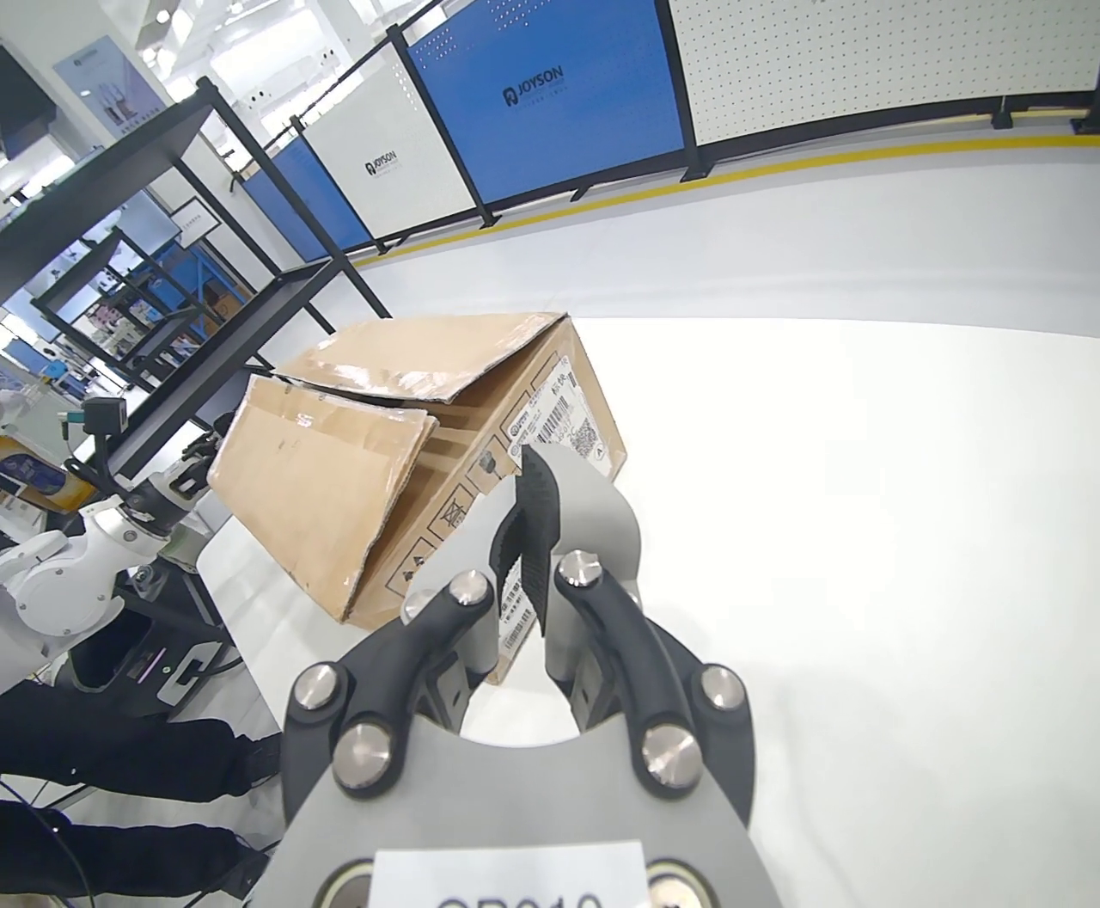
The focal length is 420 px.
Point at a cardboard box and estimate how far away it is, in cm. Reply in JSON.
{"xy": [353, 468], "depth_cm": 24.7}
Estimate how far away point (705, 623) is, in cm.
28.2
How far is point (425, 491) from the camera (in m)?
0.241
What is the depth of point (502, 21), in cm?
193.7
